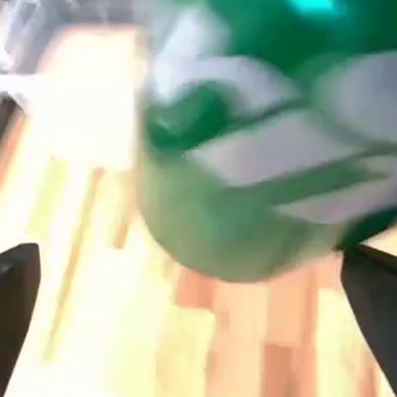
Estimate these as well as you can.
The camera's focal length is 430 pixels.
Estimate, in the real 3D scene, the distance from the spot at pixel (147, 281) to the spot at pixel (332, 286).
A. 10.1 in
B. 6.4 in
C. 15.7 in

B.

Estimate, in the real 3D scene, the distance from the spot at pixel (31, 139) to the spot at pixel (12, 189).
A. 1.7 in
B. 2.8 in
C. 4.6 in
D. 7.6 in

B.

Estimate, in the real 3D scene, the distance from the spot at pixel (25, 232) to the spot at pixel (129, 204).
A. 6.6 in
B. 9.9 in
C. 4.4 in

C.

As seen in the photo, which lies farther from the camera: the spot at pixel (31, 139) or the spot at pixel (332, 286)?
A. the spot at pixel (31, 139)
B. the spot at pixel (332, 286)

A.

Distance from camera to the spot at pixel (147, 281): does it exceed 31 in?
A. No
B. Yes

A.

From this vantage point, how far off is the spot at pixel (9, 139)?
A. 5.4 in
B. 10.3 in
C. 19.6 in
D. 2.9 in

C.

